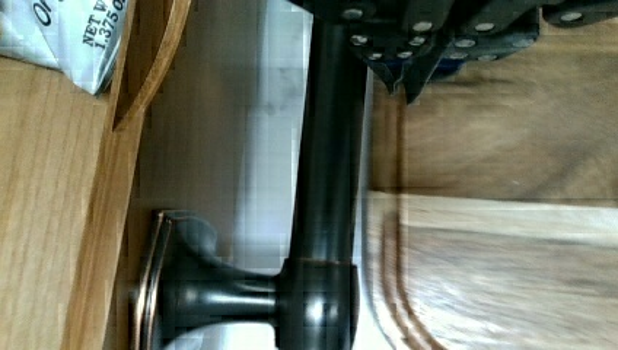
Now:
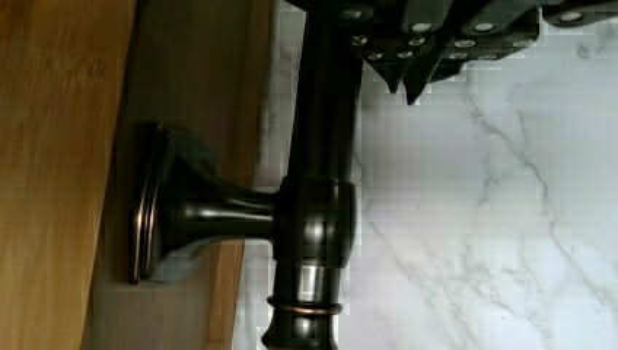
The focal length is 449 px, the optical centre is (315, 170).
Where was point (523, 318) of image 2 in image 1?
out of view
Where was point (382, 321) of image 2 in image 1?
out of view
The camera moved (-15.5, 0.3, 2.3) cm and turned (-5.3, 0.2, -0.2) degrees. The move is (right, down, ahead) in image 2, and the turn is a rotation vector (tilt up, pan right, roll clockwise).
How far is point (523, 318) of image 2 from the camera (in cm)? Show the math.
Same point in image 1: out of view, so can't triangulate
Estimated depth ≈ 19.4 cm
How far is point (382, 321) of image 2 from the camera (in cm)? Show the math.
Same point in image 1: out of view, so can't triangulate
Estimated depth ≈ 20.1 cm
